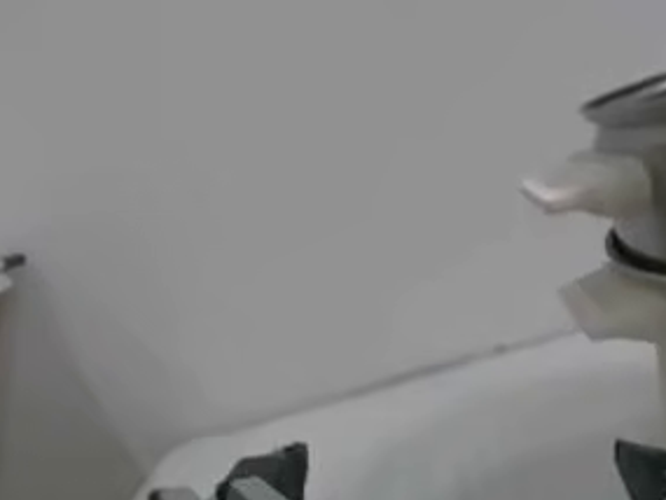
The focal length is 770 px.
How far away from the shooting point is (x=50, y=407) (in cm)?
79.4

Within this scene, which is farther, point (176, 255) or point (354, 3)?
point (176, 255)

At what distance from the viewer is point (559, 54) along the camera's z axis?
2.186 ft

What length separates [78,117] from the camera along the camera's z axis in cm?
73.2

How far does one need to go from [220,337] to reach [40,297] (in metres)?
0.176

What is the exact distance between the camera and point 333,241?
72.6 cm

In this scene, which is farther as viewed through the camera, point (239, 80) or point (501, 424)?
point (239, 80)

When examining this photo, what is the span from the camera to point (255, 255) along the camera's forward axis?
0.737 meters

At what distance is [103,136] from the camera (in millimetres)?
733

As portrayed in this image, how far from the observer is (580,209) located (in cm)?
32.2

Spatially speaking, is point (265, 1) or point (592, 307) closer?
point (592, 307)

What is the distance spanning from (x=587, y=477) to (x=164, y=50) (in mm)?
508

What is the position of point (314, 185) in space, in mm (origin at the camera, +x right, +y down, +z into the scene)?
(-15, -58, 717)

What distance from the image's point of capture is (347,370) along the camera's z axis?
29.49 inches

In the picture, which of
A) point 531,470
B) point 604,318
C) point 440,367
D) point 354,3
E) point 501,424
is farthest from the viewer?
point 440,367

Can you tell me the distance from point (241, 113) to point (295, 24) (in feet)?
0.303

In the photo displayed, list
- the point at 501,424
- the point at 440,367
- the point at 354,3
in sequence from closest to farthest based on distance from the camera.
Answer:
1. the point at 501,424
2. the point at 354,3
3. the point at 440,367

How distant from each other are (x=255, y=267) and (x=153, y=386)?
0.161m

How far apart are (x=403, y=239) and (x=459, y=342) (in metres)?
0.114

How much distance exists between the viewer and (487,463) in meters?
0.522

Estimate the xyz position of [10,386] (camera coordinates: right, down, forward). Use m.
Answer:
(-0.315, 0.136, 0.794)

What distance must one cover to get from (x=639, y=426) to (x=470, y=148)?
0.299m

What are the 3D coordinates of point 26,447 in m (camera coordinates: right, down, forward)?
(-0.305, 0.200, 0.805)
